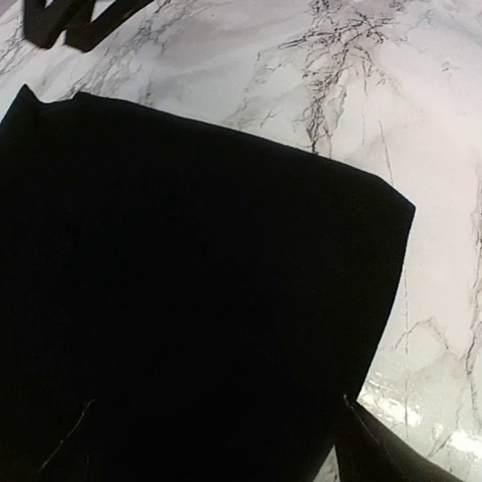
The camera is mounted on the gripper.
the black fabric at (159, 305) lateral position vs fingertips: left by 2.5 cm
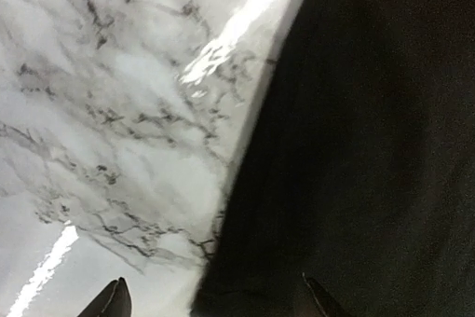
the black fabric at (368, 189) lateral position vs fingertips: right by 7.0 cm
